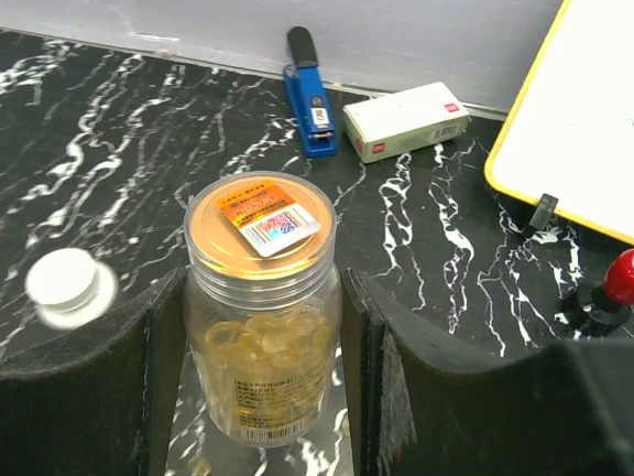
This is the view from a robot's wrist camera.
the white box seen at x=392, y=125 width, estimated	60 mm.
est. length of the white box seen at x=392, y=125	117 mm.
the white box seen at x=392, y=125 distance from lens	420 mm.
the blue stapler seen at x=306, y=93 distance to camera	435 mm.
